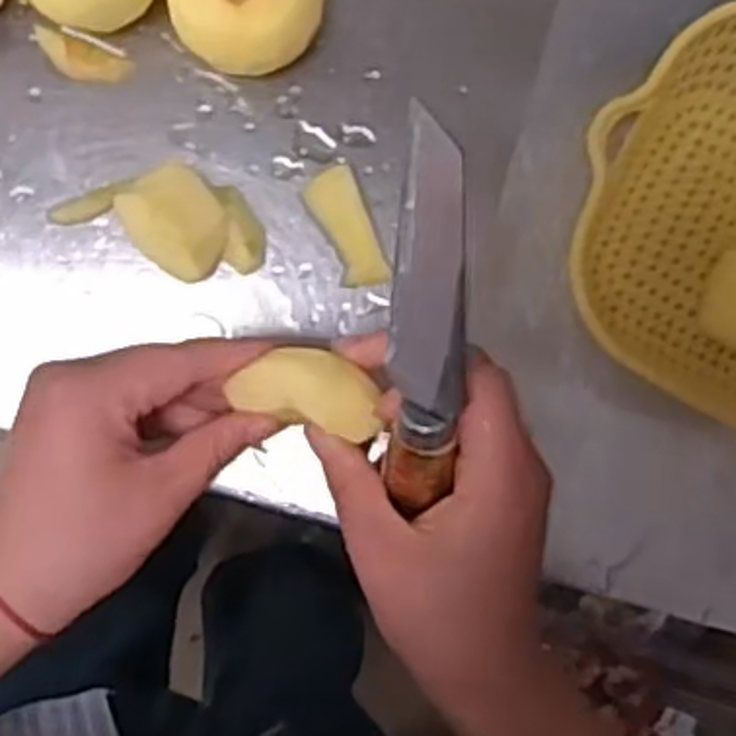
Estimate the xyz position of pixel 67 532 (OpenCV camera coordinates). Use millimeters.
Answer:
(-96, 52, 352)

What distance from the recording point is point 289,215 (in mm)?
531

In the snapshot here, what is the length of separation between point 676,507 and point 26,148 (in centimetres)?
35.5

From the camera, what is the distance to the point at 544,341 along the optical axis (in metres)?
0.551

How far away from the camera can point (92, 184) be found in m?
0.523

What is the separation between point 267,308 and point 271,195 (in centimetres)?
5.3

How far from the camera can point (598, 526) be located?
1.821ft

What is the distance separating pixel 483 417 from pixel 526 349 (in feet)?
0.659

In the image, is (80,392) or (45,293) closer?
(80,392)

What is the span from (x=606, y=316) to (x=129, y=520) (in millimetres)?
273

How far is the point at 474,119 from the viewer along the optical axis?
0.543 metres

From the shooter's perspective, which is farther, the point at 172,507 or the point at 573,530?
the point at 573,530

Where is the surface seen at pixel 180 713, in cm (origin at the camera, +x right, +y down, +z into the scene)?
(-7.7, 14.2, 45.6)

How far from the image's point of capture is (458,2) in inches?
21.18

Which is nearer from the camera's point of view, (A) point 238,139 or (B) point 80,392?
(B) point 80,392

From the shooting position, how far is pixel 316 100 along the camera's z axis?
0.530 metres

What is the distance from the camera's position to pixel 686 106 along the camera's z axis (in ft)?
1.767

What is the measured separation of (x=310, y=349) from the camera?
0.382 meters

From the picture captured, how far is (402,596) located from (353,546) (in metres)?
0.023

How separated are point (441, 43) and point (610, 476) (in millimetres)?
223

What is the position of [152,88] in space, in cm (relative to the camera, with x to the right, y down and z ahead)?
(-10.1, -13.0, 52.3)
